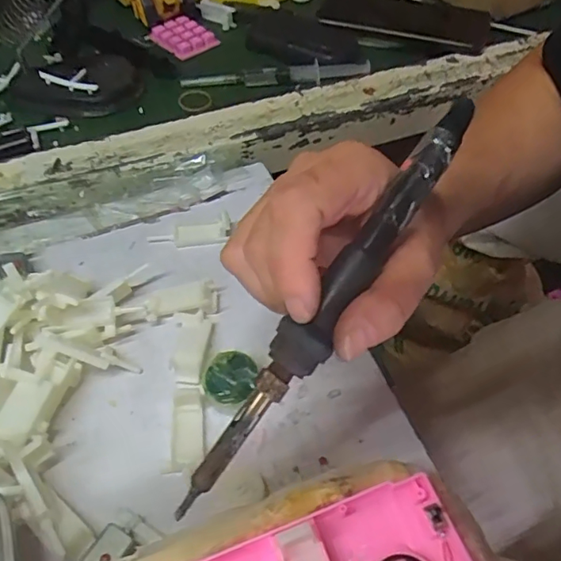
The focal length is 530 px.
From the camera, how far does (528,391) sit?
14.45 inches

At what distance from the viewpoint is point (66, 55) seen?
49.3 centimetres

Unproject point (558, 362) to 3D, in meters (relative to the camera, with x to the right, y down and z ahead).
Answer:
(0.199, 0.059, 0.382)

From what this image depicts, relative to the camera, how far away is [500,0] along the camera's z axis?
1.740 feet

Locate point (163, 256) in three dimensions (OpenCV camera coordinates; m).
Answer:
(-0.082, -0.017, 0.366)

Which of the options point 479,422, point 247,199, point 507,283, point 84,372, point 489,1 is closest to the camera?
point 84,372

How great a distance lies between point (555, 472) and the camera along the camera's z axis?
1.139 feet

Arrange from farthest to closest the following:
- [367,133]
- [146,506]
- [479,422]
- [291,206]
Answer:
1. [367,133]
2. [479,422]
3. [146,506]
4. [291,206]

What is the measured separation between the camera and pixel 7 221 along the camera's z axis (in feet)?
1.28

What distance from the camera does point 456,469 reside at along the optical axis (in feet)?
1.10

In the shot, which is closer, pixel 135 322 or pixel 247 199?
pixel 135 322

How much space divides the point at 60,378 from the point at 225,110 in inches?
10.32

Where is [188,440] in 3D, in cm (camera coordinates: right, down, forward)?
(-5.0, 8.7, 28.7)

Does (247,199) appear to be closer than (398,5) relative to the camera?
Yes

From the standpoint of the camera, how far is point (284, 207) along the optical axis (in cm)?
18.5

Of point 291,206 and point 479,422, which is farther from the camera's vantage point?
point 479,422

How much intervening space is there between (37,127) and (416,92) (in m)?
0.33

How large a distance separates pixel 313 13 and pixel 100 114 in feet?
0.87

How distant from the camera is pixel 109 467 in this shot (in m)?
0.28

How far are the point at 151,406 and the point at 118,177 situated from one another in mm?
189

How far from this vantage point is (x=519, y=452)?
0.35m

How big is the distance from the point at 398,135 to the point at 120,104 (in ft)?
0.84

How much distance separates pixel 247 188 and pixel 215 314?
11.8 centimetres
